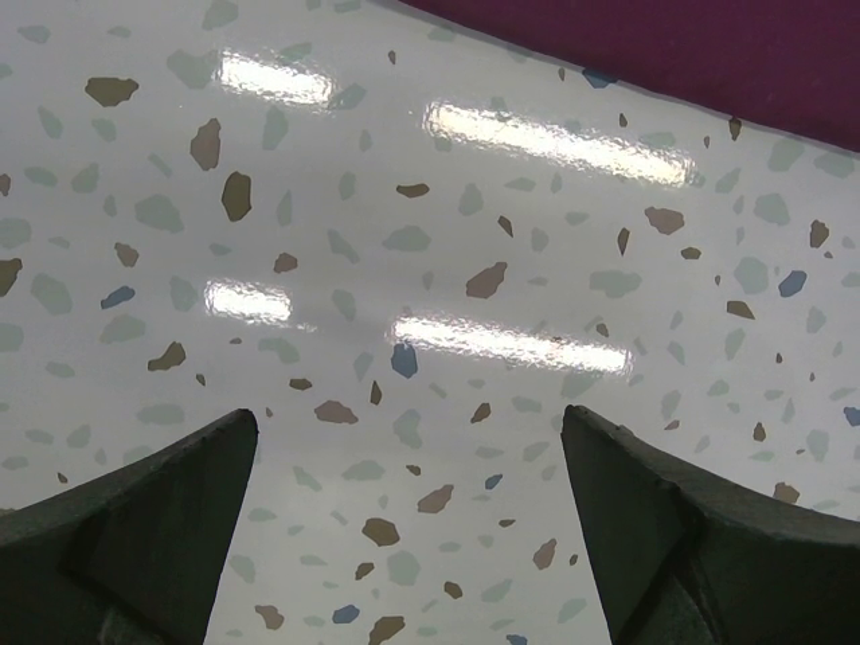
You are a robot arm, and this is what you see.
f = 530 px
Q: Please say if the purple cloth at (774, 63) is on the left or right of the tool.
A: To center on the purple cloth at (774, 63), the arm must translate right.
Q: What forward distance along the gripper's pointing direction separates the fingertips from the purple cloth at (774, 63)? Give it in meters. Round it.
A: Looking down the gripper's axis, the fingertips are behind the purple cloth at (774, 63) by 0.15 m.
